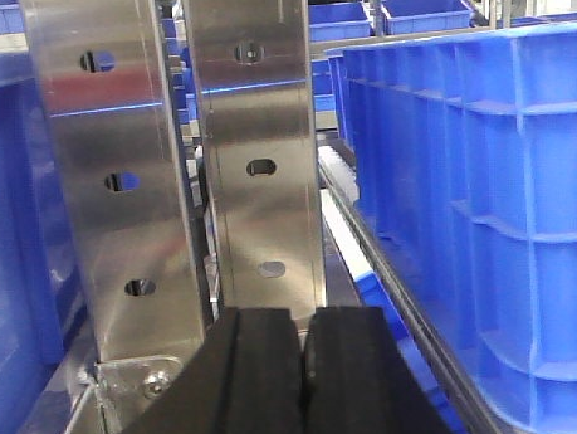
Tell which is farther away: the large ribbed blue bin at x=544, y=213 or point x=166, y=279.
Answer:
Point x=166, y=279
camera to point x=461, y=133 distance pls
Report lengths in inches.
Answer:
About 10.9 inches
For this photo, is point x=112, y=89 or point x=399, y=389 closer to the camera?
Answer:
Point x=399, y=389
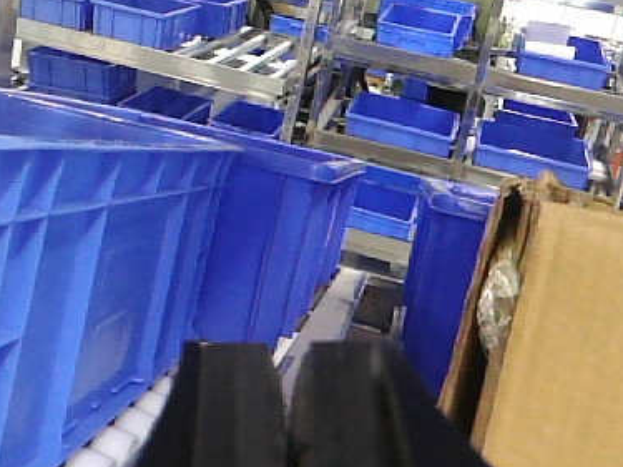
Tell which is farther away: point x=193, y=10 or point x=542, y=451.
Answer:
Point x=193, y=10
camera to point x=316, y=313 distance pls
Report lengths in inches.
Answer:
About 30.5 inches
For this photo, is point x=255, y=328 or point x=348, y=49 closer to the camera?
Answer:
Point x=255, y=328
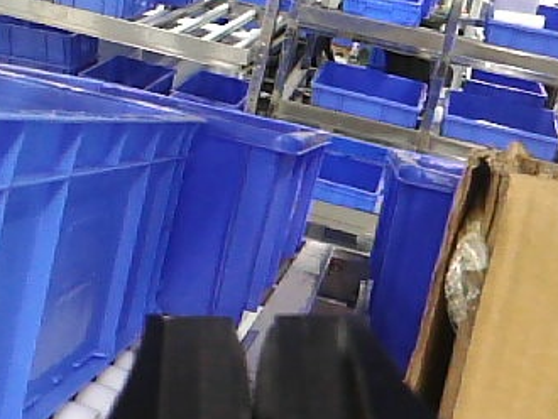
Tell which is farther away: point x=164, y=239 or point x=543, y=401.
Answer:
Point x=164, y=239
camera to point x=110, y=100 distance pls
Report lengths in inches.
Answer:
About 25.3 inches
For this photo, is point x=60, y=169 or point x=240, y=262 closer to the camera?
Answer:
Point x=60, y=169
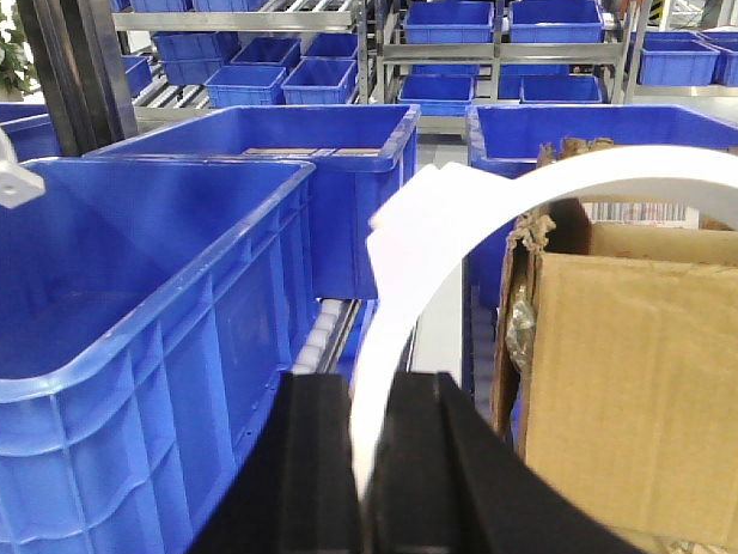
Tell which is farther away: point x=67, y=424 or the brown cardboard box at x=628, y=371.
Answer:
The brown cardboard box at x=628, y=371
camera to point x=16, y=327 distance pls
Report lengths in inches.
Answer:
About 23.5 inches
For this photo, is point x=670, y=72 or point x=482, y=460 closer to the camera?
Answer:
Point x=482, y=460
